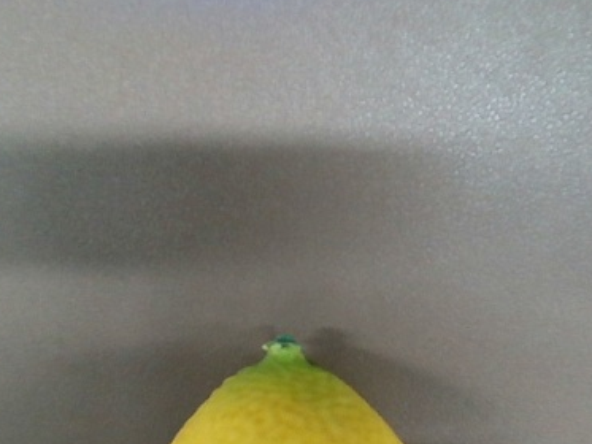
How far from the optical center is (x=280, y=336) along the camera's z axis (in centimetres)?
14.6

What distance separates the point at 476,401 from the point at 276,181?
7.2 cm

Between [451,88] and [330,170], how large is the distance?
0.032 metres

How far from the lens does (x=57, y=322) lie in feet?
0.498

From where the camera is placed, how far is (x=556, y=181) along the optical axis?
0.137 m

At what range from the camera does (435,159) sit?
0.457 ft

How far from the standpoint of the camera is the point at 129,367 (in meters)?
0.151

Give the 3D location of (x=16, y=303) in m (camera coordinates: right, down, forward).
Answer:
(-0.068, 0.020, 0.152)

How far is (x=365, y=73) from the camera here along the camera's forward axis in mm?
139

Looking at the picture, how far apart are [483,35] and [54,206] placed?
0.345 ft

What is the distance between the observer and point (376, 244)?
0.468 feet

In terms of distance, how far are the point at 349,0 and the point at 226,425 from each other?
94 millimetres

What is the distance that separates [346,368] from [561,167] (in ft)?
0.225

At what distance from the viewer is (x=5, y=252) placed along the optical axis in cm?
15.1

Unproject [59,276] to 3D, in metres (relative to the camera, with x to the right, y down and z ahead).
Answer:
(-0.057, 0.013, 0.150)

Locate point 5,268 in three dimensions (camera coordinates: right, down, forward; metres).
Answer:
(-0.070, 0.012, 0.151)

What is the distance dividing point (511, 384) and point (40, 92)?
0.130 metres

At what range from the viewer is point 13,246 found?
15.0 cm
